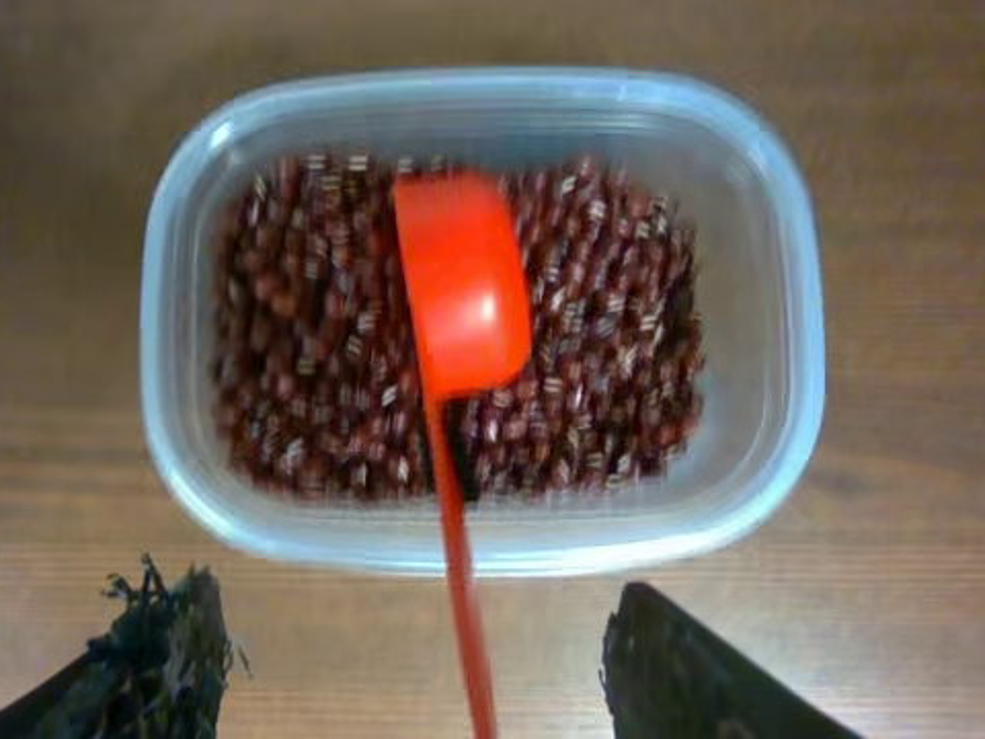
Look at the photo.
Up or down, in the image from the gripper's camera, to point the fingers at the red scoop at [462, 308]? up
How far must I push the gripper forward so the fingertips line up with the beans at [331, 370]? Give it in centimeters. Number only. 8.5
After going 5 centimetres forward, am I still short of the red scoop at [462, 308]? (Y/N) Y
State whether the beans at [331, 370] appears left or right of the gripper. left
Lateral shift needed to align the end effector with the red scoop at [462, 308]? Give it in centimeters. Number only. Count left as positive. -0.9
